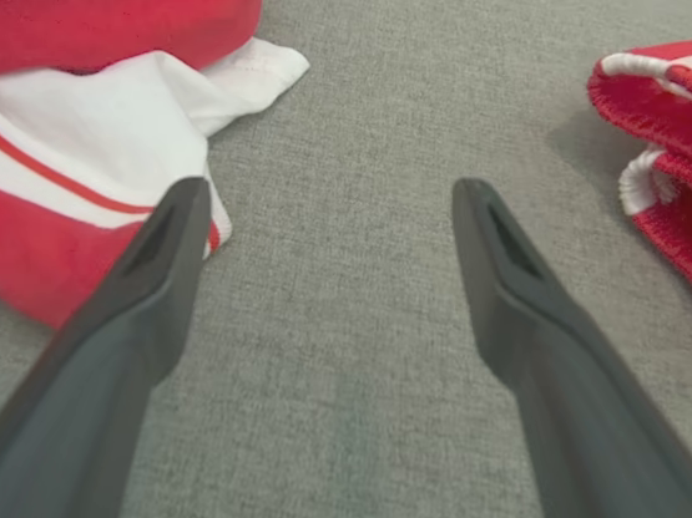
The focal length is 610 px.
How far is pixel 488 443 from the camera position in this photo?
0.487ft

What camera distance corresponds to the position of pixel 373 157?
7.35 inches

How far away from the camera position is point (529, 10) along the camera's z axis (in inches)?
9.96

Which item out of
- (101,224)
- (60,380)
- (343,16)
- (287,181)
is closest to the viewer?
(60,380)

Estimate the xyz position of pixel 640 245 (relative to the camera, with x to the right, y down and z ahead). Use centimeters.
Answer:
(8.8, -0.4, 18.7)

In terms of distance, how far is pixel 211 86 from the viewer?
0.554ft

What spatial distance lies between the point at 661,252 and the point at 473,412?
8.3 centimetres

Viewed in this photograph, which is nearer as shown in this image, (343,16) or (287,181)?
(287,181)

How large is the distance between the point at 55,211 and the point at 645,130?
0.161 meters

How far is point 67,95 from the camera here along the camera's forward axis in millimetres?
147

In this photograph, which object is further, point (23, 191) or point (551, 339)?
point (23, 191)

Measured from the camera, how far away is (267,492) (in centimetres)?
13.5

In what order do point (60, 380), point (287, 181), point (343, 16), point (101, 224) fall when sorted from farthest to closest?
point (343, 16)
point (287, 181)
point (101, 224)
point (60, 380)

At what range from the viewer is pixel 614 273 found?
180 mm

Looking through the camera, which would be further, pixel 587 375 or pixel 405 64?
pixel 405 64

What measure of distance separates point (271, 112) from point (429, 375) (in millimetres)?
93

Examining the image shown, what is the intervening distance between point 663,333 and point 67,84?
171 millimetres

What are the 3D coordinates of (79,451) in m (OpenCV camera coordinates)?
(-0.029, 0.021, 0.068)

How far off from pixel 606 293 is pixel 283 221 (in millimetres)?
92

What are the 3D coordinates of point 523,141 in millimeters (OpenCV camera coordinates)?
(59, -39, 203)

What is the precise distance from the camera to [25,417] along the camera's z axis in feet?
0.218

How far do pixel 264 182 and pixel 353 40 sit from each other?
7.8 cm

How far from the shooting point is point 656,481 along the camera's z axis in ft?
0.219
